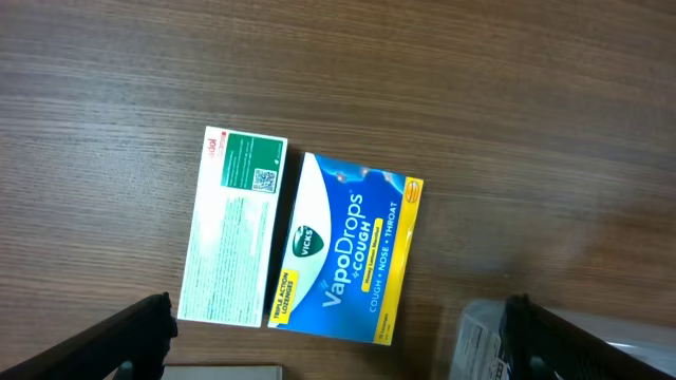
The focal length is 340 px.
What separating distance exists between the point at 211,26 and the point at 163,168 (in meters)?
0.104

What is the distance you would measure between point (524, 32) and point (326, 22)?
0.160 metres

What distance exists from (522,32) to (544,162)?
0.349ft

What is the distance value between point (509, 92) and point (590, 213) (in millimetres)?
120

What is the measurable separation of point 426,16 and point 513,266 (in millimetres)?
205

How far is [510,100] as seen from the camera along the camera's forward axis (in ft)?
0.886

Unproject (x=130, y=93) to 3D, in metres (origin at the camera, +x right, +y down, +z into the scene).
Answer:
(-0.140, -0.066, 0.228)

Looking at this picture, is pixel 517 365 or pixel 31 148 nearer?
pixel 517 365

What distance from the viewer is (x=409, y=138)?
0.256 metres

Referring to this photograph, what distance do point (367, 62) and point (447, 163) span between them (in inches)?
3.79

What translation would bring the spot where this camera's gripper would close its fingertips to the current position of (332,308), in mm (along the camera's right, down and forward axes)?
(-3, 40, 120)

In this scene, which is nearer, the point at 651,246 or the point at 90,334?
the point at 90,334

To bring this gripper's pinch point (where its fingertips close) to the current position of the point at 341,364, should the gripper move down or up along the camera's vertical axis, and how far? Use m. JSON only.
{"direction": "down", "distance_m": 0.090}

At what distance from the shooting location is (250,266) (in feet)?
0.689

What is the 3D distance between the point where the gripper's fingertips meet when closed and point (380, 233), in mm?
129

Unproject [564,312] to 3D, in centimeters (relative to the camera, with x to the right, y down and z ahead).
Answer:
(18.0, 9.7, 26.9)

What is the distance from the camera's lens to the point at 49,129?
220mm

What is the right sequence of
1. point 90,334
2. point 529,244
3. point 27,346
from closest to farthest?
point 90,334 → point 27,346 → point 529,244

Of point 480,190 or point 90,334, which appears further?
point 480,190

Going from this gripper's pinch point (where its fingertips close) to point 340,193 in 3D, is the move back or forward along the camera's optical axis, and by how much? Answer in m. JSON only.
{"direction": "forward", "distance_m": 0.123}

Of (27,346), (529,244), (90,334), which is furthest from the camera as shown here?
(529,244)

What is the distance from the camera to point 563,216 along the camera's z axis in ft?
0.896

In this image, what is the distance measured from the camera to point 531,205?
269 mm

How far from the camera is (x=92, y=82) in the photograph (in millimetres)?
225

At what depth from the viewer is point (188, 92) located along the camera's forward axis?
0.234 meters

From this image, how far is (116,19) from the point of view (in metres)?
0.229

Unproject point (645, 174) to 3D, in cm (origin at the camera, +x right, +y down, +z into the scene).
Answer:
(26.0, -1.4, 28.6)
